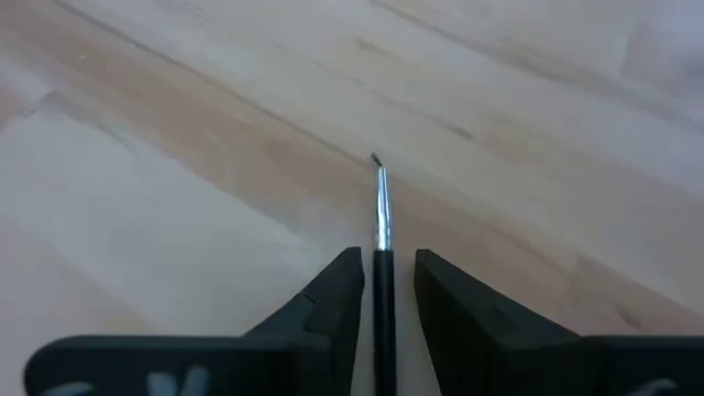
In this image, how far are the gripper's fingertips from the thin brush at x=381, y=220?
0.013 m
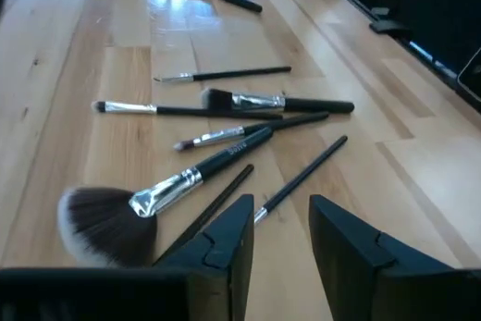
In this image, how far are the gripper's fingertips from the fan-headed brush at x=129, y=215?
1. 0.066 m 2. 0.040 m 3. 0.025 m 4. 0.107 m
4.
